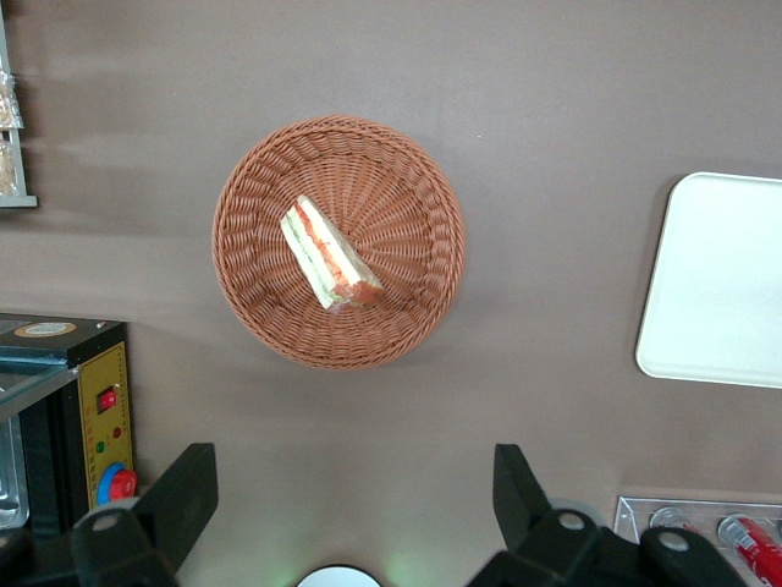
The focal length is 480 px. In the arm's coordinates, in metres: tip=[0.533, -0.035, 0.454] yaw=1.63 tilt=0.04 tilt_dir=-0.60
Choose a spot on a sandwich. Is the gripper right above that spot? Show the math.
Sandwich: at (328, 256)
Where the gripper would land: (390, 273)
Error right in the picture ≈ -0.064 m
Error up in the picture ≈ 0.031 m
Picture right, in the arm's axes = (cos(yaw), sin(yaw)) = (cos(1.63), sin(1.63)) = (-0.059, 0.998)
Picture up, in the arm's axes = (-sin(yaw), cos(yaw)) = (-0.998, -0.059)
Move = error right × picture right + error up × picture up = -0.064 × (-0.059, 0.998) + 0.031 × (-0.998, -0.059) = (-0.027, -0.066) m
Goal = tip + move = (0.533, -0.035) + (-0.027, -0.066) = (0.506, -0.101) m
Length of the move = √((-0.027)² + (-0.066)²) = 0.071 m
Lined up (within 0.02 m)? 0.071 ≥ 0.02, so no
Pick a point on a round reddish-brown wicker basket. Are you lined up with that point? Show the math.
Round reddish-brown wicker basket: at (403, 208)
Where the gripper would land: (390, 273)
Error right in the picture ≈ 0.017 m
Error up in the picture ≈ 0.079 m
Picture right, in the arm's axes = (cos(yaw), sin(yaw)) = (cos(1.63), sin(1.63)) = (-0.059, 0.998)
Picture up, in the arm's axes = (-sin(yaw), cos(yaw)) = (-0.998, -0.059)
Move = error right × picture right + error up × picture up = 0.017 × (-0.059, 0.998) + 0.079 × (-0.998, -0.059) = (-0.080, 0.012) m
Goal = tip + move = (0.533, -0.035) + (-0.080, 0.012) = (0.453, -0.023) m
Length of the move = √((-0.080)² + 0.012²) = 0.081 m
Lined up (within 0.02 m)? 0.081 ≥ 0.02, so no
